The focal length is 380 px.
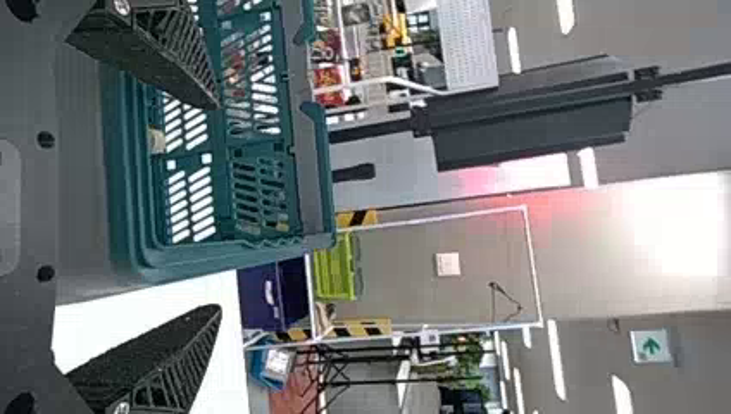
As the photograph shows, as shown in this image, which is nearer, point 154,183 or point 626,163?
point 154,183

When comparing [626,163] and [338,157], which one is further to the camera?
[626,163]

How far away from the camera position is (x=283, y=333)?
7.580 ft

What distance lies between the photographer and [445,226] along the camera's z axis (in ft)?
6.969

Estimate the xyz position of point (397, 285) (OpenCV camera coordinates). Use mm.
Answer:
(151, 461, 2159)

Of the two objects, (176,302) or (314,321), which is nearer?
(176,302)

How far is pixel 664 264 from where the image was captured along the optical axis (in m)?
1.884

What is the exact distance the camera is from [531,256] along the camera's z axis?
75.60 inches

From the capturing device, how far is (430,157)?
214.5 centimetres

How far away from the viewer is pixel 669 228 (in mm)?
1888

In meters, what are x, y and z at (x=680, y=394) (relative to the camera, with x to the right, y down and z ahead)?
(2.161, 1.320, 2.601)

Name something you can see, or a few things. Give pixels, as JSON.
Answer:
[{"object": "basket", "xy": [216, 259]}]

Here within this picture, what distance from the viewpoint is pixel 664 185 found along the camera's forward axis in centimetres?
190.6

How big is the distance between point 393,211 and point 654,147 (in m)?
1.967

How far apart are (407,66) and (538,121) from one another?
22.124ft

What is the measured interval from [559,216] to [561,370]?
12.391 ft

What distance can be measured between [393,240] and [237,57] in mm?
1769

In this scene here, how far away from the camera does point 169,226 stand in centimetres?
49.4
